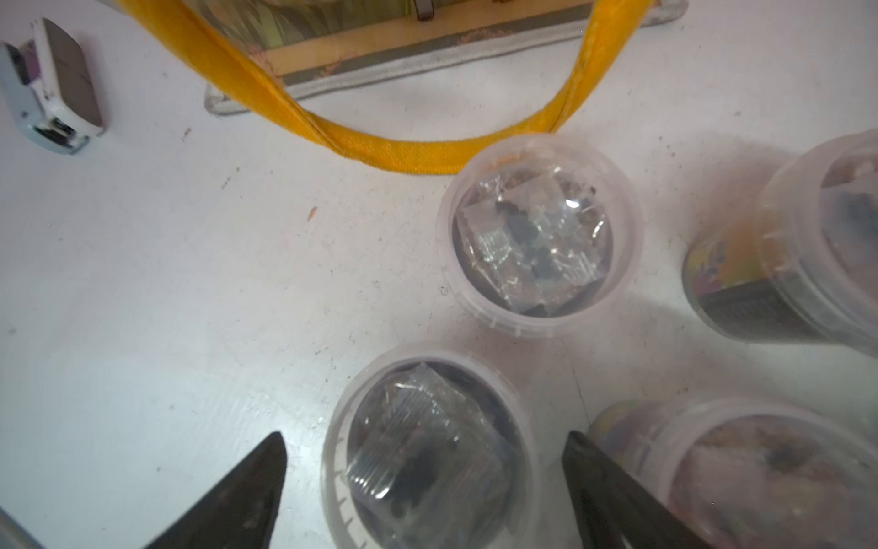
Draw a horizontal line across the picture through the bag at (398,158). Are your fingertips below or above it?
below

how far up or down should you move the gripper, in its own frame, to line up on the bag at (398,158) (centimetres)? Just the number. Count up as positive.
6.2

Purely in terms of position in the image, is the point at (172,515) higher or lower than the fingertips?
lower

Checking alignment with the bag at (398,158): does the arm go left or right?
left

